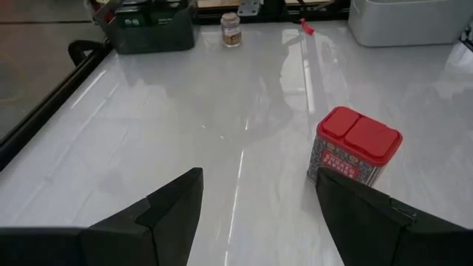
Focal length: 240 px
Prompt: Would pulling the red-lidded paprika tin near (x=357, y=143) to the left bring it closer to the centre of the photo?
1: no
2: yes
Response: 2

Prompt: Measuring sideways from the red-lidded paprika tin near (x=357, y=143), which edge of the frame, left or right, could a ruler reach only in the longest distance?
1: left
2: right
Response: 1

